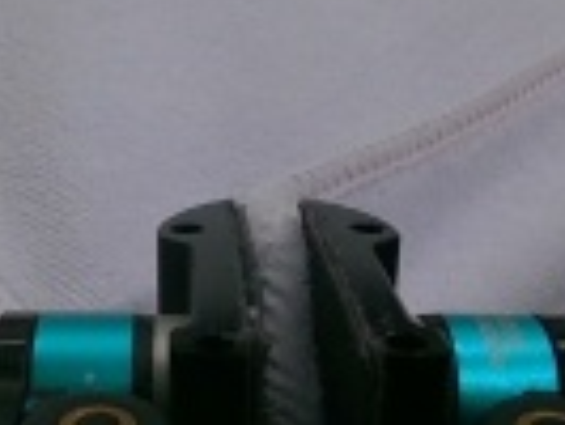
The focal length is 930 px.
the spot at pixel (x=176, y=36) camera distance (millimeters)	179
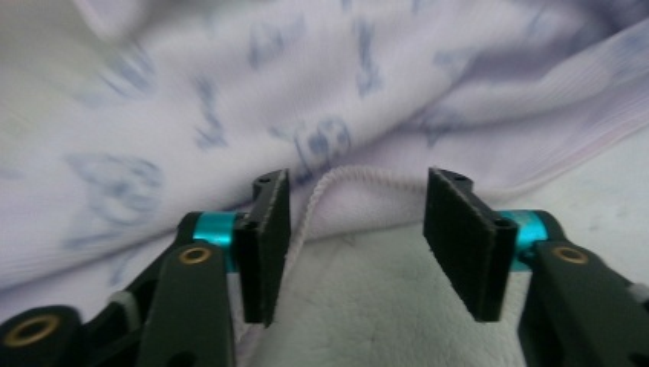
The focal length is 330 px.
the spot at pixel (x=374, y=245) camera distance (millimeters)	115
